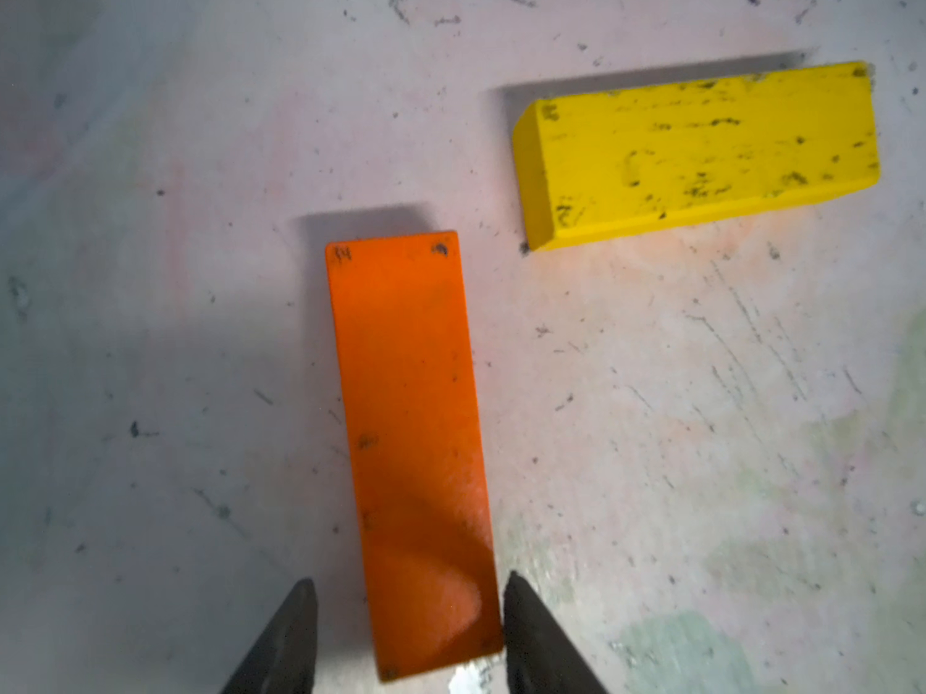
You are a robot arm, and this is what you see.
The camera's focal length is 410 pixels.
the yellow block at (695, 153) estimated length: 8.9 cm.
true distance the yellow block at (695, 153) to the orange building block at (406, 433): 8.8 cm.
